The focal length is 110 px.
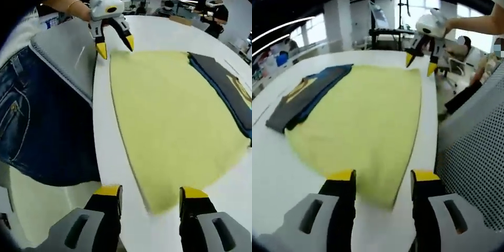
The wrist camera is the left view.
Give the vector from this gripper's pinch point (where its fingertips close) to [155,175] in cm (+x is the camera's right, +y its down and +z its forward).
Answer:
(-0.1, -0.5, 0.5)

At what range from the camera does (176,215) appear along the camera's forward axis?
3.75 inches

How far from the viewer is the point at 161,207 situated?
103 mm

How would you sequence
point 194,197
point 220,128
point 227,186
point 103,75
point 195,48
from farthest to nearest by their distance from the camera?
point 195,48 > point 103,75 > point 220,128 > point 227,186 > point 194,197

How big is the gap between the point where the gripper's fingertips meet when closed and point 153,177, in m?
0.006

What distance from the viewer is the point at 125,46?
28.9 centimetres

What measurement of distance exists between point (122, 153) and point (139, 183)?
4.3 cm

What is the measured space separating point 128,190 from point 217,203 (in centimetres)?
13.6

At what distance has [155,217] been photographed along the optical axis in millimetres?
97

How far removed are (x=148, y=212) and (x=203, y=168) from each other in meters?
0.097

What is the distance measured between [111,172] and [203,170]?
0.410ft

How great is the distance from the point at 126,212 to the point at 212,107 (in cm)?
23.0

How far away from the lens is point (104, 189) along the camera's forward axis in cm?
9.1

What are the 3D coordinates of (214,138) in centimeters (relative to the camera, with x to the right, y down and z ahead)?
(14.0, 1.9, 13.7)

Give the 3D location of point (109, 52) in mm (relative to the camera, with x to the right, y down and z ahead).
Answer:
(-59, -213, 271)

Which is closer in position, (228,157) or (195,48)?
(228,157)

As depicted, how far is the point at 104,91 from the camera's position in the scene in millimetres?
193

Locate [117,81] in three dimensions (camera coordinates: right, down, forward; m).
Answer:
(-0.019, -0.084, 0.202)

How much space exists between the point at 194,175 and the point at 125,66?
0.811 feet

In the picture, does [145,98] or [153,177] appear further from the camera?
[145,98]

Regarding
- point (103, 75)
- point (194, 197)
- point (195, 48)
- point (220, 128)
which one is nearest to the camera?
point (194, 197)

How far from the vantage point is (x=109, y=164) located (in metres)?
0.133

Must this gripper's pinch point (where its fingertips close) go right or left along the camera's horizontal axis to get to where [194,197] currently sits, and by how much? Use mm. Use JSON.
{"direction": "right", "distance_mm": 18}

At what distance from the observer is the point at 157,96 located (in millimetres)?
180

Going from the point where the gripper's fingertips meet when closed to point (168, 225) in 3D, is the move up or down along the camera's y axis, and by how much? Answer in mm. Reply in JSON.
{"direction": "down", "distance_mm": 59}

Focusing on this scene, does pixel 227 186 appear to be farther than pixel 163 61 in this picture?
No

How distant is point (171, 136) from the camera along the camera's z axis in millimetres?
145
